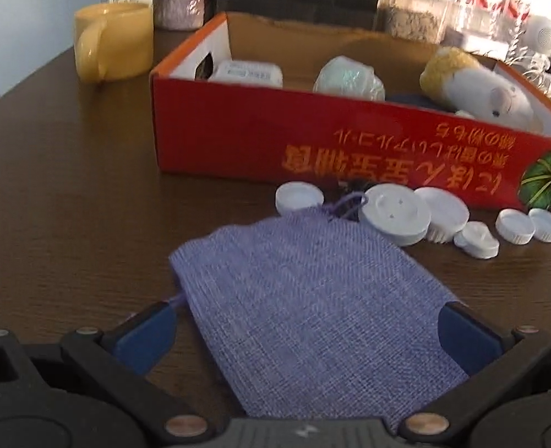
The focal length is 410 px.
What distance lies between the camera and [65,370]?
0.083 metres

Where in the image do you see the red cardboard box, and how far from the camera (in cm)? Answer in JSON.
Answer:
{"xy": [366, 162], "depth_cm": 25.7}

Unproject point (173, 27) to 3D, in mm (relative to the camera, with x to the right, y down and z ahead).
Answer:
(-172, -316, 603)

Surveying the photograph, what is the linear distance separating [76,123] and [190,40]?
12.7 cm

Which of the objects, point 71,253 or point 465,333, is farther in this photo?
point 71,253

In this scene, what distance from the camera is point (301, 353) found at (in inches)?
5.96

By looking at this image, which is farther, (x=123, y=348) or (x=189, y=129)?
(x=189, y=129)

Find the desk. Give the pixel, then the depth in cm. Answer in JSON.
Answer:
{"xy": [36, 222], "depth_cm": 22.9}

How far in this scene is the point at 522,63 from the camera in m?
0.668

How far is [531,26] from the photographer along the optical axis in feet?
2.014

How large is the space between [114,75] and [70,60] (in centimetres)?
12.6

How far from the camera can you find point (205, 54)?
1.111 feet

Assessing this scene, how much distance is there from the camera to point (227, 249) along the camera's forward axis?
7.73 inches

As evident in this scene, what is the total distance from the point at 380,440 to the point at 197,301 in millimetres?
127

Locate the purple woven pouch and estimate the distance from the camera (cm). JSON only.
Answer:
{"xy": [311, 305], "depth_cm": 16.7}

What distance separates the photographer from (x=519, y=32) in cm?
62.9

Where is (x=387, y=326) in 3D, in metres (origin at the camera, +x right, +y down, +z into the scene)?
(0.044, 0.041, 0.157)

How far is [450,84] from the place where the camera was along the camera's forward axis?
1.091ft

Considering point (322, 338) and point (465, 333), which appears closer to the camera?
point (465, 333)

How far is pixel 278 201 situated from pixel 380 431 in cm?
19.8
